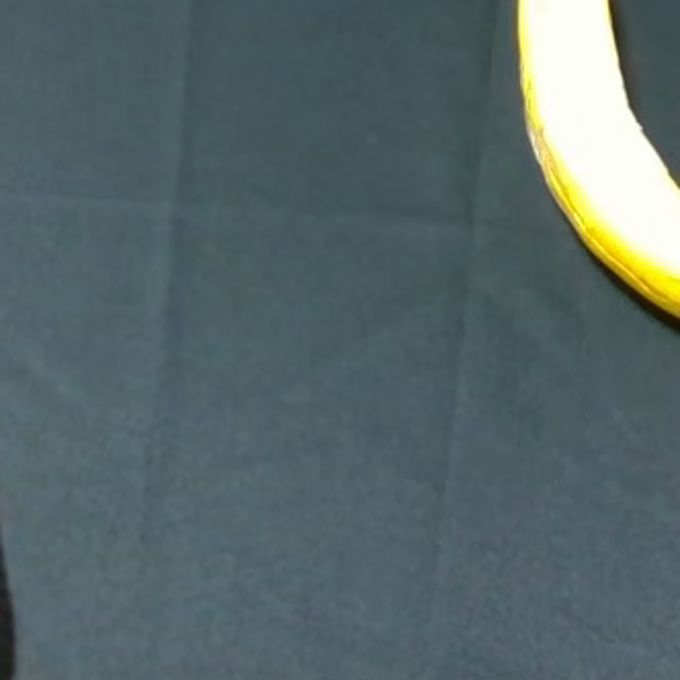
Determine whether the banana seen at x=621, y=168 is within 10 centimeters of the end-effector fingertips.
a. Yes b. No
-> b. No
